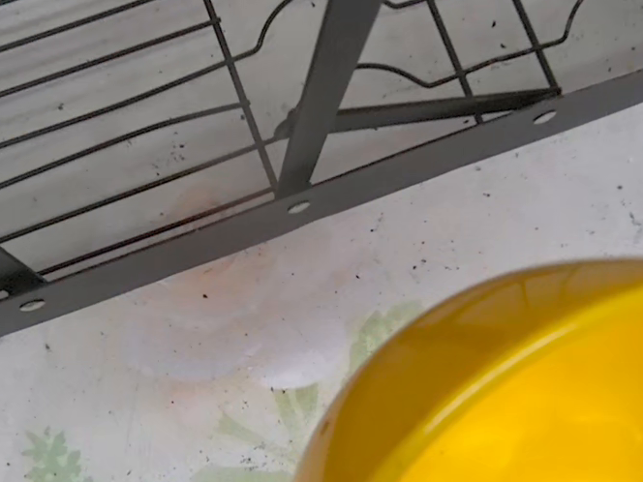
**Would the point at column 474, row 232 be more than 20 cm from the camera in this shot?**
Yes

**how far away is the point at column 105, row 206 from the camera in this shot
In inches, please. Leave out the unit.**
10.8

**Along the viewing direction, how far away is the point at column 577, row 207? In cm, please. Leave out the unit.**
30.4

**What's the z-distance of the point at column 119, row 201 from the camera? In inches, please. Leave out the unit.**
10.9

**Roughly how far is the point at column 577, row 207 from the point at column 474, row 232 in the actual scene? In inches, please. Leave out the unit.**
2.0

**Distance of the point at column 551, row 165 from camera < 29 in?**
Yes

